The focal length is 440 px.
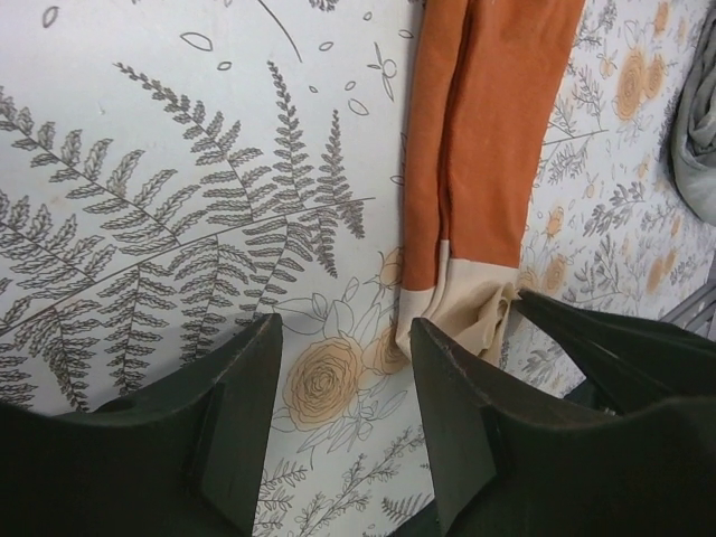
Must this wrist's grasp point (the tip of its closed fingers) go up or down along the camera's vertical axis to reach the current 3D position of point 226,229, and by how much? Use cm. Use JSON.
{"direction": "up", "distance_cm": 3.1}

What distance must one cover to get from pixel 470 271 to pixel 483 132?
0.062 metres

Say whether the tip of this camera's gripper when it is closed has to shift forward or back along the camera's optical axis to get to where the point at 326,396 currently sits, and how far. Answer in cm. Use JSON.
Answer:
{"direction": "forward", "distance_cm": 3.4}

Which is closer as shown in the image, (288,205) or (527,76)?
(288,205)

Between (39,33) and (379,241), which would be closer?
(39,33)

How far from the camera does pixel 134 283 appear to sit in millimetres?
125

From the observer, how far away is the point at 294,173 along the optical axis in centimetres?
14.9

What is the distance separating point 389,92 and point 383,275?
0.240ft

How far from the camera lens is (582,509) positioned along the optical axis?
4.7cm

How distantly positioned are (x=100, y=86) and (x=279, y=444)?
136 mm

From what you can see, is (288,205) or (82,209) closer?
(82,209)

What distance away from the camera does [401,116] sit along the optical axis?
17.3cm

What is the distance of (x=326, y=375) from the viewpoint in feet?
0.593

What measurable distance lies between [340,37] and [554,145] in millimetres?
160

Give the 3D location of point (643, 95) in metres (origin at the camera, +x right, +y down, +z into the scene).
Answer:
(0.214, -0.128, 0.315)

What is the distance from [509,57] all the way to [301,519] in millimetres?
221

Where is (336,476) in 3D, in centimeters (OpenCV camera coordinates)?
(-0.6, 9.3, 20.0)

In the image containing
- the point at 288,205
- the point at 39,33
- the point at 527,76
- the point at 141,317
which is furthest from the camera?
the point at 527,76

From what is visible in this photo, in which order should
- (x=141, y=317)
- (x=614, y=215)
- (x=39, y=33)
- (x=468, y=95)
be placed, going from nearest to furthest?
(x=39, y=33)
(x=141, y=317)
(x=468, y=95)
(x=614, y=215)

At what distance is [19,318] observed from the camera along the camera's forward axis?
0.358 feet

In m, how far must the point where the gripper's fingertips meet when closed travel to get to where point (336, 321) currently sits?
0.028

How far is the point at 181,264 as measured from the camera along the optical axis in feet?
0.433

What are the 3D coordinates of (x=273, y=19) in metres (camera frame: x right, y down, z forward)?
(-0.023, -0.076, 0.131)

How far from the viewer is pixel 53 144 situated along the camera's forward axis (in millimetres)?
105

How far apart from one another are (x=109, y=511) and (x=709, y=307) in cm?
79.7

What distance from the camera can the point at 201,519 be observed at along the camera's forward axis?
75 mm

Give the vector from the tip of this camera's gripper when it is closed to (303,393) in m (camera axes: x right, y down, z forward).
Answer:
(-0.017, 0.030, 0.026)
